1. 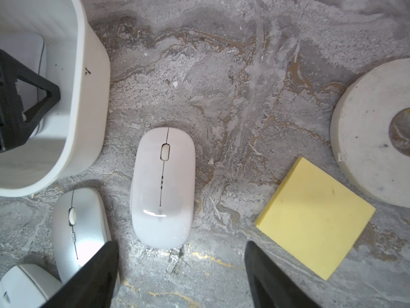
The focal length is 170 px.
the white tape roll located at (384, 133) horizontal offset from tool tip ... Right 181 mm.
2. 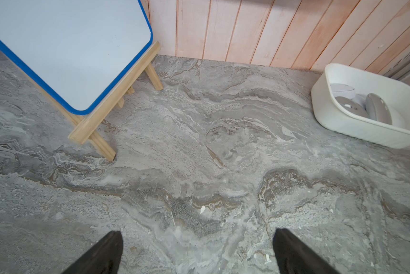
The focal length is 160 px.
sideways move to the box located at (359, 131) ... Right 351 mm.
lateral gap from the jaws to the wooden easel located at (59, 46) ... Left 160 mm.
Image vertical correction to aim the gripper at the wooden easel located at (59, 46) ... Up.
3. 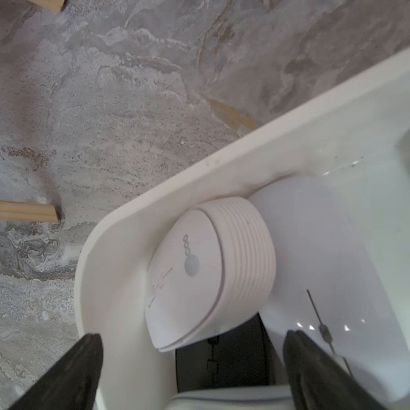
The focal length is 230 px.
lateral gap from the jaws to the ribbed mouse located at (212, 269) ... Right 8 mm.
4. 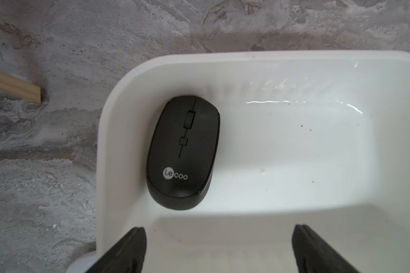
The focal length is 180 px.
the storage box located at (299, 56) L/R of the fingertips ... Right.
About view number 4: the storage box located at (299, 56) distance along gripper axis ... 64 mm.
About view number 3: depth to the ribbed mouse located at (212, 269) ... 99 mm.
